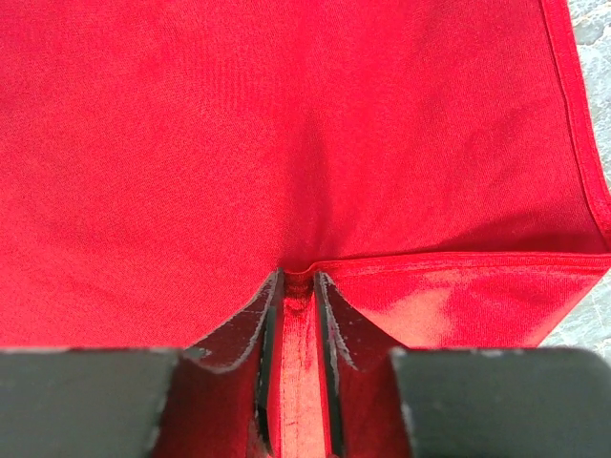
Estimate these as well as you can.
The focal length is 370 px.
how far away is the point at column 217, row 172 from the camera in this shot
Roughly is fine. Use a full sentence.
The photo places the point at column 217, row 172 at a depth of 0.14m.
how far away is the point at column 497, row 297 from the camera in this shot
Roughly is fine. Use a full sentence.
The photo places the point at column 497, row 297 at a depth of 0.16m.
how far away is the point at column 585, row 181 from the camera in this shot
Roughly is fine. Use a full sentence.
The photo places the point at column 585, row 181 at a depth of 0.15m.
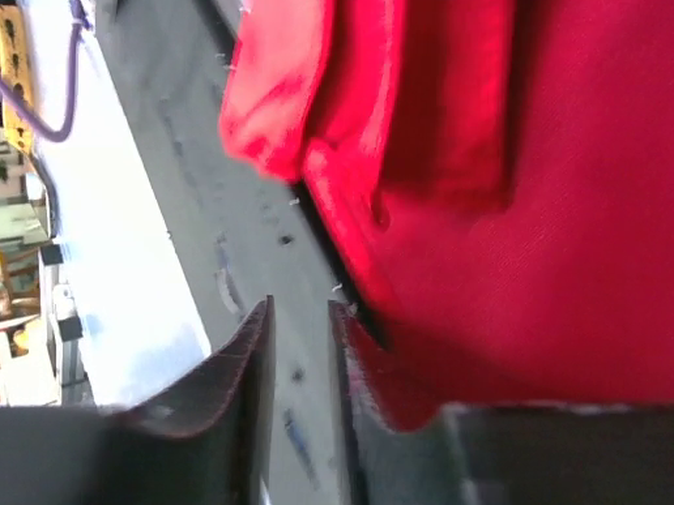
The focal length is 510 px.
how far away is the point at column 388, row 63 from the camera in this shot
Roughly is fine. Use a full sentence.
The photo places the point at column 388, row 63 at a depth of 0.11m.
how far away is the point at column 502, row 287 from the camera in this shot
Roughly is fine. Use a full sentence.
The photo places the point at column 502, row 287 at a depth of 0.11m.
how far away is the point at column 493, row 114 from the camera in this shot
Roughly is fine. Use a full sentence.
The photo places the point at column 493, row 114 at a depth of 0.11m.
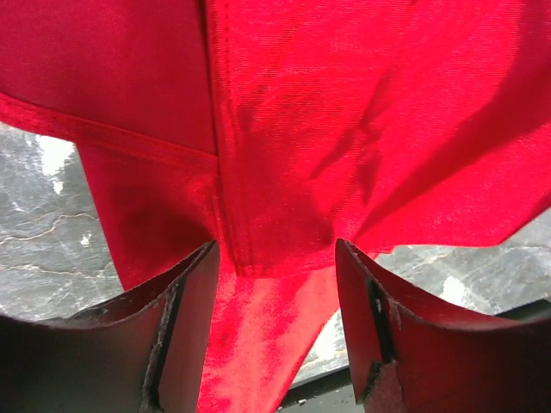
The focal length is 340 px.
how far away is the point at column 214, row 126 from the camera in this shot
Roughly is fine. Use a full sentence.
The photo places the point at column 214, row 126 at a depth of 0.13m.
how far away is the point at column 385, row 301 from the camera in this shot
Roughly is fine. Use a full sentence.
The photo places the point at column 385, row 301 at a depth of 0.08m.
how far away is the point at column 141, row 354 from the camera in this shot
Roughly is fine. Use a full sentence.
The photo places the point at column 141, row 354 at a depth of 0.07m.
